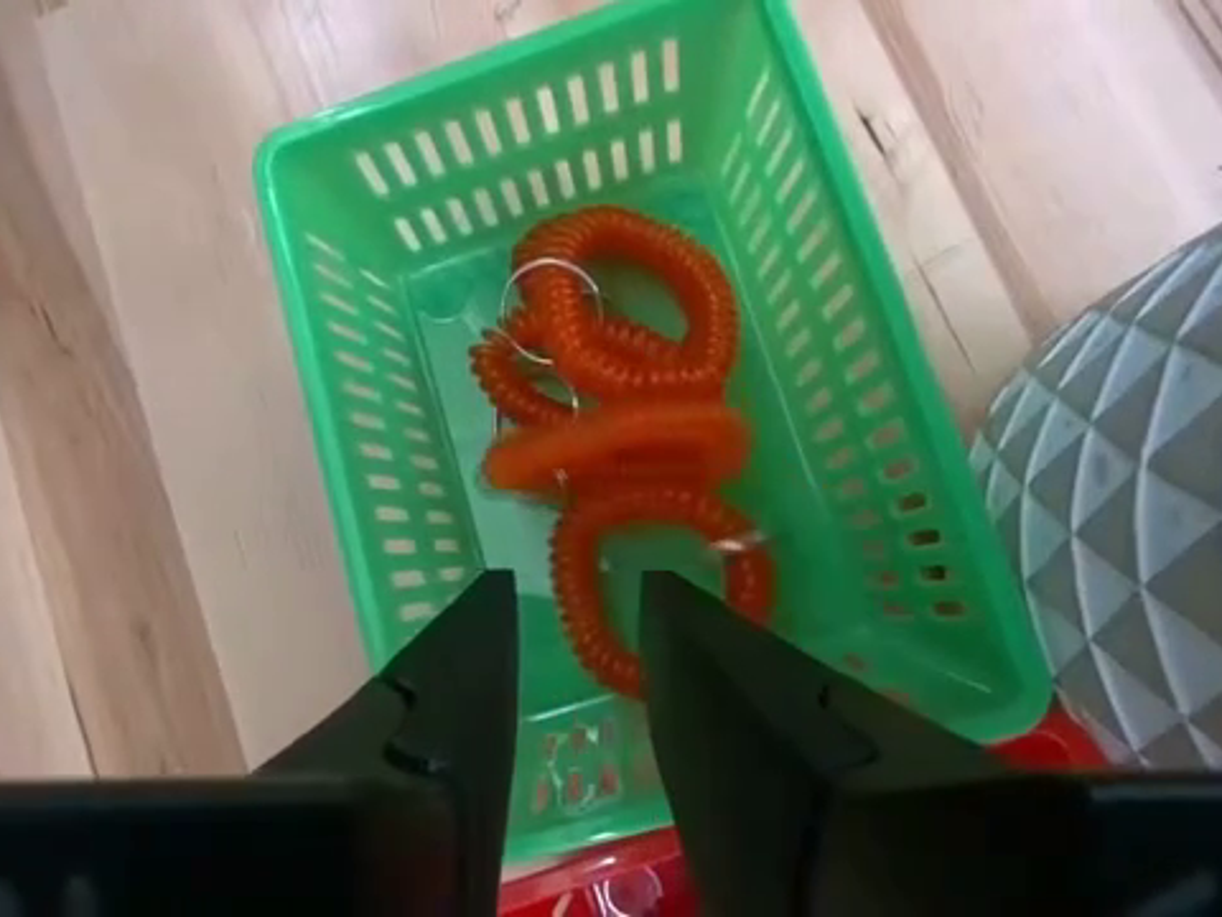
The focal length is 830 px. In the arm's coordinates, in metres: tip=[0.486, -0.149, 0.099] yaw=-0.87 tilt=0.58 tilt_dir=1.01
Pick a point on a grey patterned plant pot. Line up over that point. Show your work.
Grey patterned plant pot: at (1172, 513)
Going straight down, the gripper lands at: (626, 612)
Error right in the picture ≈ 0.076 m
Error up in the picture ≈ 0.011 m
Picture right, in the arm's axes = (cos(yaw), sin(yaw)) = (cos(-0.87), sin(-0.87)) = (0.645, -0.764)
Picture up, in the arm's axes = (-sin(yaw), cos(yaw)) = (0.764, 0.645)
Move = error right · picture right + error up · picture up = 0.076 · (0.645, -0.764) + 0.011 · (0.764, 0.645) = (0.057, -0.051) m
Goal = tip + move = (0.486, -0.149) + (0.057, -0.051) = (0.543, -0.200) m
Length of the move = √(0.057² + (-0.051)²) = 0.076 m
Lined up before moving (within 0.02 m)? 0.076 ≥ 0.02, so no
